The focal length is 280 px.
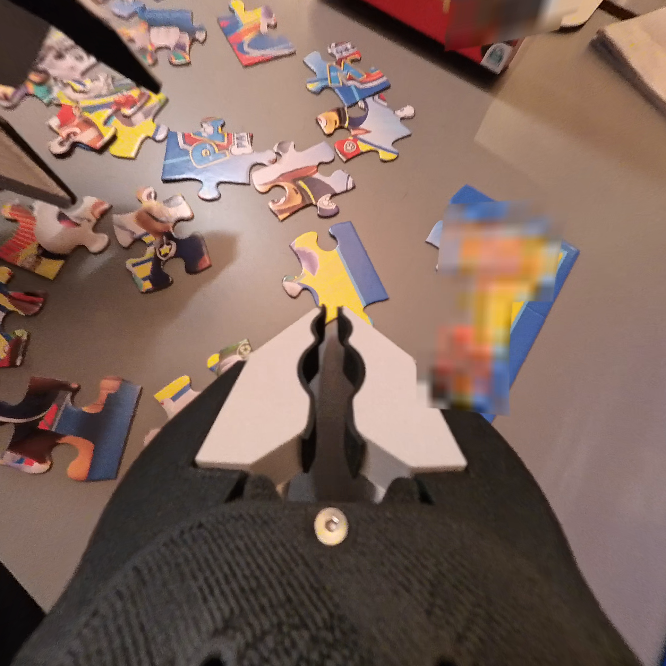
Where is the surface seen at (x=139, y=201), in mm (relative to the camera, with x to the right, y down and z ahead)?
(-126, -86, 182)

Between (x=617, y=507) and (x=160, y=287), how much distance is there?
280mm

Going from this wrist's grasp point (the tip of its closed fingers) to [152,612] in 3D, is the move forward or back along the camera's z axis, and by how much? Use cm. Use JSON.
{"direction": "back", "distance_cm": 11.2}

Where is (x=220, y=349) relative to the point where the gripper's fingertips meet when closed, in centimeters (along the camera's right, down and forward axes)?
(-6.4, 2.4, 0.7)

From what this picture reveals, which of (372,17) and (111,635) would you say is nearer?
(111,635)

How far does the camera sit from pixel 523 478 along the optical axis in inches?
2.42

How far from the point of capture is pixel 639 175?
20.8 centimetres

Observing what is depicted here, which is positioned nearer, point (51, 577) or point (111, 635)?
point (111, 635)

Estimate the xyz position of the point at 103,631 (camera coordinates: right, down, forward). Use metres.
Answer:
(-0.032, 0.042, 0.039)

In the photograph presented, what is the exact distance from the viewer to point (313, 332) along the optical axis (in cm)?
11.1

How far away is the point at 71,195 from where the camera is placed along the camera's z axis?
94 millimetres

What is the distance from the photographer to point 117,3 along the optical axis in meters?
0.23

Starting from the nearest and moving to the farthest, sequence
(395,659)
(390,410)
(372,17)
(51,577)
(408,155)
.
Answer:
1. (395,659)
2. (390,410)
3. (51,577)
4. (408,155)
5. (372,17)

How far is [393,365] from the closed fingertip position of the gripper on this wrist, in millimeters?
68

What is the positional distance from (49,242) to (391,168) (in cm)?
22.6

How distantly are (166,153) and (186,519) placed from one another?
0.23m

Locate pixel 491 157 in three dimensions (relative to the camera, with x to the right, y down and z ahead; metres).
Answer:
(0.117, -0.129, 0.206)

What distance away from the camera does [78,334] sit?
0.517 ft

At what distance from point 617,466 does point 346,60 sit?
33.2cm

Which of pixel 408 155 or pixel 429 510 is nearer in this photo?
pixel 429 510

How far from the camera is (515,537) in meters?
0.05

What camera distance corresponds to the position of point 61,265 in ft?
0.55

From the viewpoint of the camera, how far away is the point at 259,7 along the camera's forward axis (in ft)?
0.77

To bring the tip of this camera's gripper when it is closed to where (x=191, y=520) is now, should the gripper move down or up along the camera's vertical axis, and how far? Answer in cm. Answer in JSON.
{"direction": "down", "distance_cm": 4.9}

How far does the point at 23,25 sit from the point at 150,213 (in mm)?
82

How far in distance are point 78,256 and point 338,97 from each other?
8.40 inches

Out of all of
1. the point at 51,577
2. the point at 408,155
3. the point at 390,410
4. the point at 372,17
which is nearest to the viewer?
the point at 390,410
